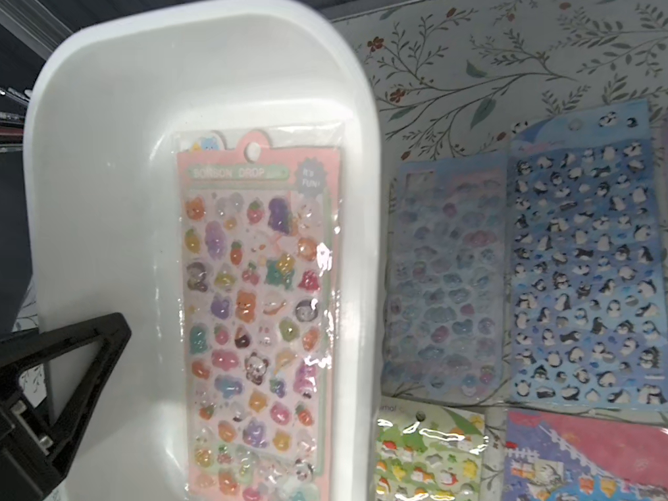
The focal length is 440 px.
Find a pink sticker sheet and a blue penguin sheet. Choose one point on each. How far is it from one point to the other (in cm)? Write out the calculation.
Pink sticker sheet: pixel (260, 207), depth ~ 22.7 cm
Blue penguin sheet: pixel (589, 292), depth ~ 32.2 cm
Offset across the image ~ 23.1 cm
Depth offset = 32.2 - 22.7 = 9.5 cm
Straight-line distance = sqrt(offset across the image**2 + depth offset**2) = sqrt(23.1**2 + 9.5**2) = 25.0 cm
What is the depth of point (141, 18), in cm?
17.9
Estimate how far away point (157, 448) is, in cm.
27.5
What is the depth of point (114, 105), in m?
0.22
